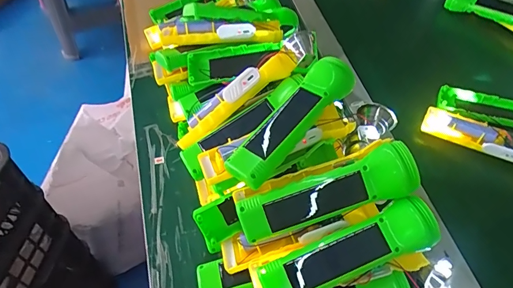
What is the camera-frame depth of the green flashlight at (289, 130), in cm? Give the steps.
Opposite edges: (345, 63), (239, 180)
Actual size parallel to the image plane: about 15.6 cm
Size in pixels = sqrt((345 - 239)^2 + (180 - 63)^2) = 158 px
Focal length: about 380 px
Distance from the camera = focal length * actual size / size in pixels = 380 * 15.6 / 158 = 37.5 cm
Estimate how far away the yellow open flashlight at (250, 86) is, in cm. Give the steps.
Opposite edges: (176, 142), (314, 47)
Actual size parallel to the image plane: about 19.3 cm
Size in pixels = sqrt((314 - 176)^2 + (142 - 47)^2) = 168 px
Distance from the camera = focal length * actual size / size in pixels = 380 * 19.3 / 168 = 43.7 cm
